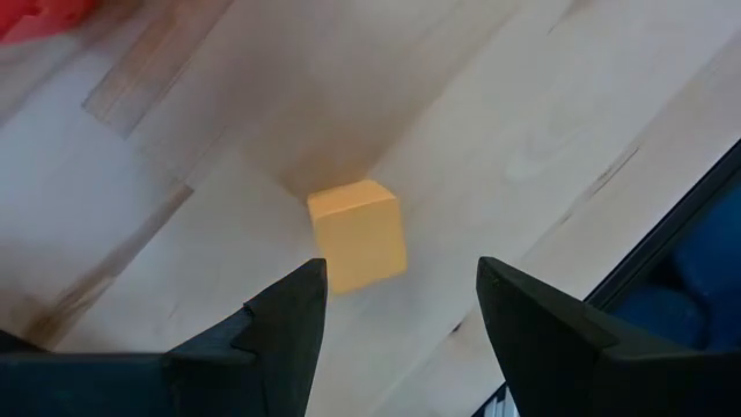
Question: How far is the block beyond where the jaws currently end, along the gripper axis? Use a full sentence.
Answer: Depth-wise, along the approach, the block lies in front of the fingers by 1.7 cm.

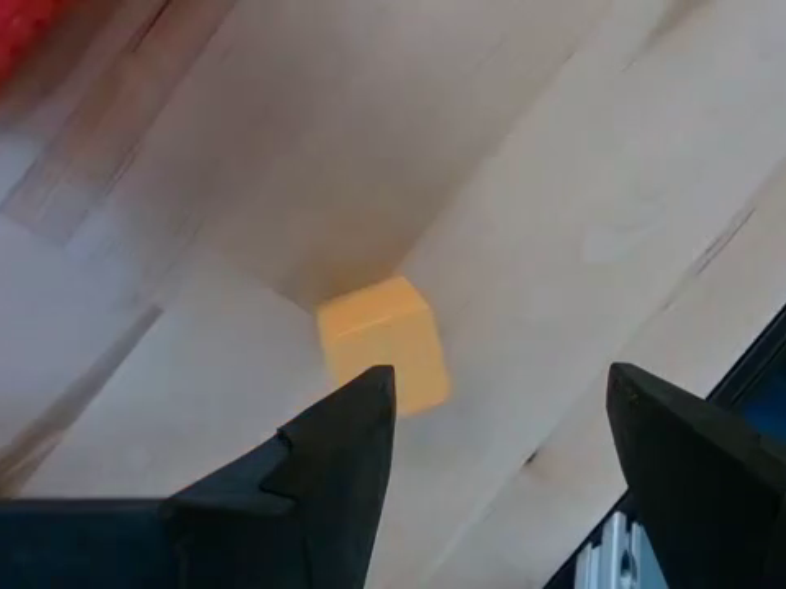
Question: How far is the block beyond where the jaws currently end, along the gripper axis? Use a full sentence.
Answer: Depth-wise, along the approach, the block lies in front of the fingers by 2.6 cm.

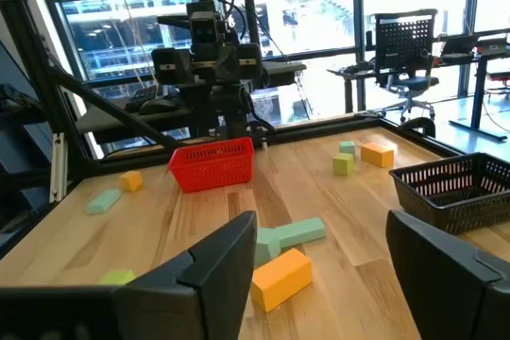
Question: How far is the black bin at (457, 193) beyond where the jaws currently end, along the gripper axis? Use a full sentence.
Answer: Depth-wise, along the approach, the black bin lies in front of the fingers by 32.0 cm.

